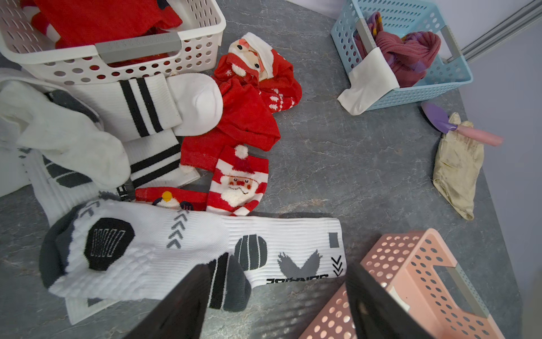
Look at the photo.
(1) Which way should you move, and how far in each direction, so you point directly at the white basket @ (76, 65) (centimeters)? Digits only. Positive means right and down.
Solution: (-20.0, -8.7)
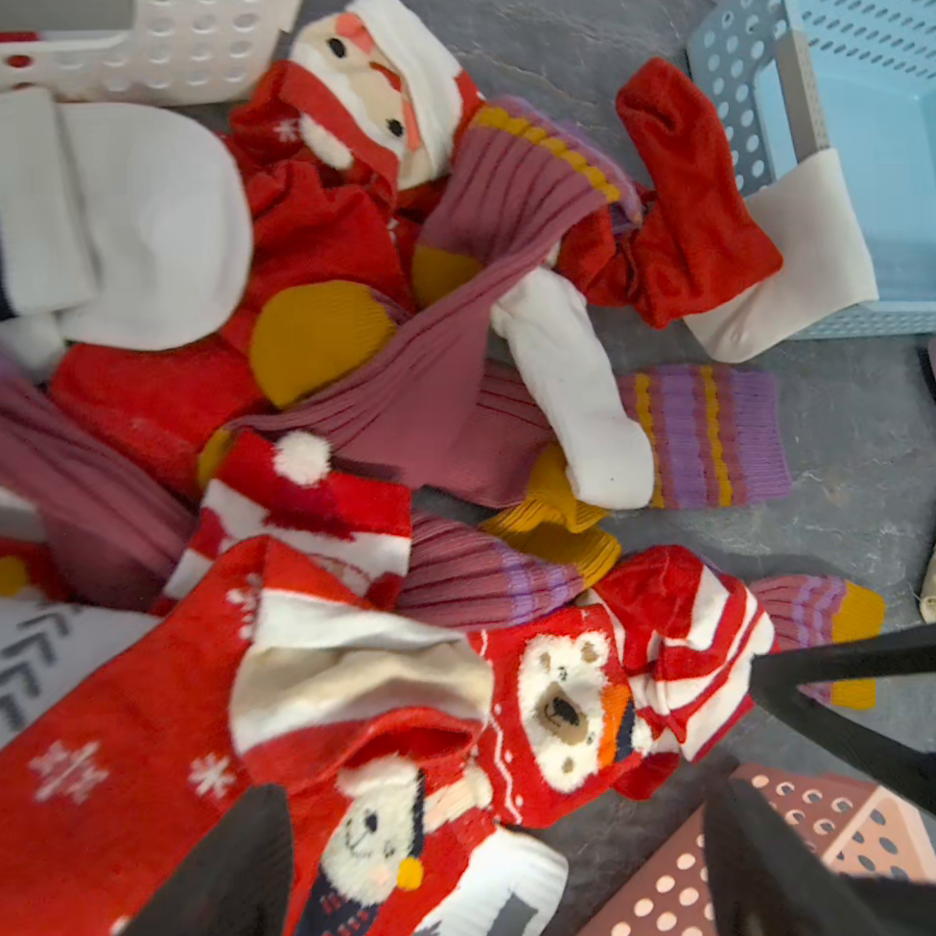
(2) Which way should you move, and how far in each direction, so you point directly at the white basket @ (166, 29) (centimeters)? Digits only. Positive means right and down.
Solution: (-10.6, -10.9)
